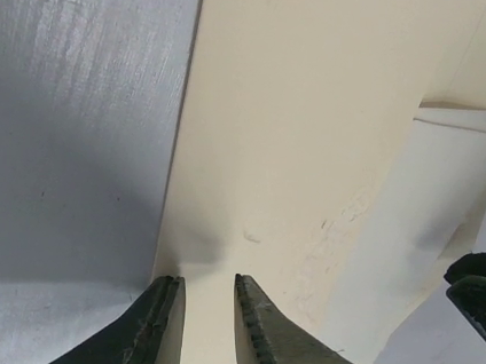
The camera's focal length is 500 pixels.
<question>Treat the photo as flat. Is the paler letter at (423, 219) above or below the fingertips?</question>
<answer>In the photo, the paler letter at (423, 219) is above the fingertips.</answer>
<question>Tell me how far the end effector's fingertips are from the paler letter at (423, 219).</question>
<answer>Around 13.6cm to the paler letter at (423, 219).</answer>
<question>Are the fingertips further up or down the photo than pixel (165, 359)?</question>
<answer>In the photo, the fingertips appear further up.</answer>
